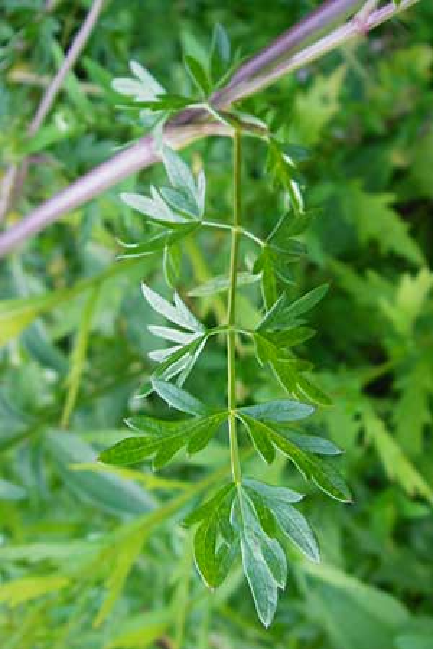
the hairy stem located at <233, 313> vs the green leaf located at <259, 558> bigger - the hairy stem
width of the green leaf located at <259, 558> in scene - 1.2 cm
